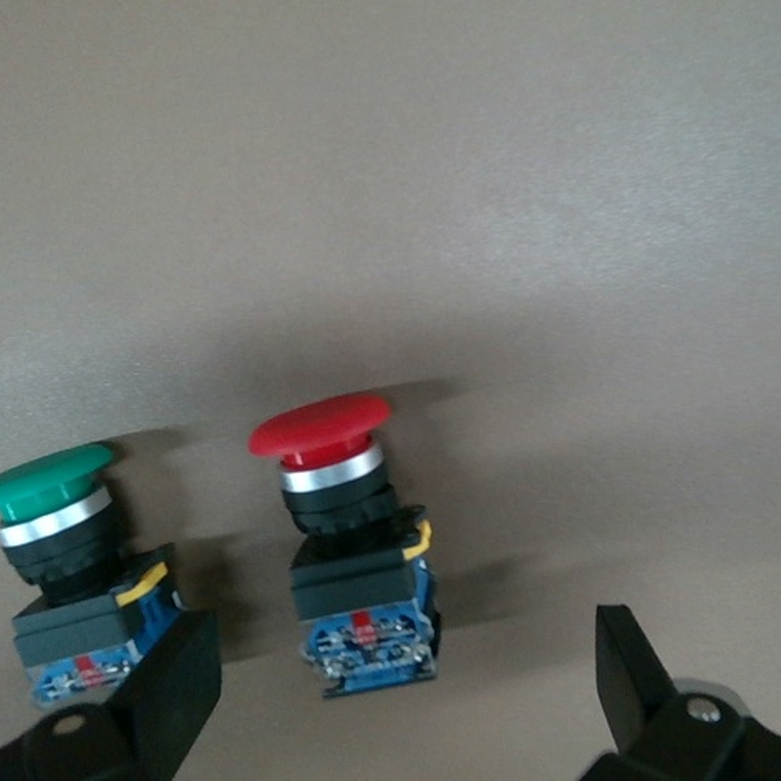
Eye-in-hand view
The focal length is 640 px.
If x runs from the photo's left edge rightward, is the green button near (35,489)'s x minus the red button near (322,433)'s x negative? Yes.
If you average the pixel positions of the green button near (35,489) and the red button near (322,433), is the result to the left or right of the red button near (322,433)? Left.
